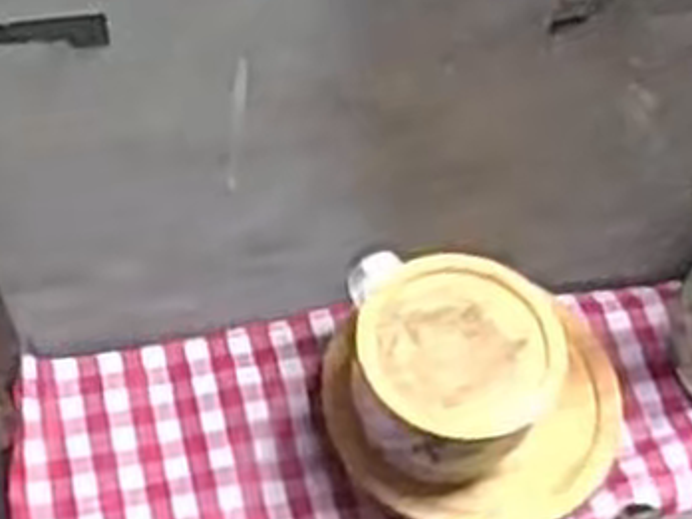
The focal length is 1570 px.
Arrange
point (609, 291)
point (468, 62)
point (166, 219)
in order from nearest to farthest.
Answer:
point (468, 62) < point (166, 219) < point (609, 291)

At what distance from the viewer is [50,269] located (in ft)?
2.662

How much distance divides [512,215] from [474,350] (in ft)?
0.357

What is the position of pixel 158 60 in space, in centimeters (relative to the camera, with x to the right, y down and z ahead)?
(-8.2, -8.7, 67.7)

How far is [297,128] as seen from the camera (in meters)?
0.743

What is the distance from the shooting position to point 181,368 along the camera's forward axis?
2.827 feet

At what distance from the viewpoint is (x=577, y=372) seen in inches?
33.04

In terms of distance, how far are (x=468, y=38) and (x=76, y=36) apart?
0.580 ft

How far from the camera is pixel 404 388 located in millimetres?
739

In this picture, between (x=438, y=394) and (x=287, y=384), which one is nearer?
(x=438, y=394)

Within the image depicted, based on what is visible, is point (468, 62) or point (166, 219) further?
point (166, 219)

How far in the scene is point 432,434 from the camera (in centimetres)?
73.5

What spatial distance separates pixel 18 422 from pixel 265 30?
0.275 metres

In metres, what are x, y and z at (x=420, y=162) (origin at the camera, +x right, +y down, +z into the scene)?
(0.037, -0.049, 0.787)

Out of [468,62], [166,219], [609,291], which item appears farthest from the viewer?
[609,291]

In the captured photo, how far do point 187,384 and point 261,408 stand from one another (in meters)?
0.043

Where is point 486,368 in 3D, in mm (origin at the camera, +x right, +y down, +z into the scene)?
(67, 52, 757)

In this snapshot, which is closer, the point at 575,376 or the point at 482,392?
the point at 482,392

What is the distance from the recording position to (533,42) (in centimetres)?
72.2

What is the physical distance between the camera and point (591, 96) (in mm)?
778

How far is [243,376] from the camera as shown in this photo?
86.1cm

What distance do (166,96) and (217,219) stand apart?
11.5cm

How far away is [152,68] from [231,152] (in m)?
0.074
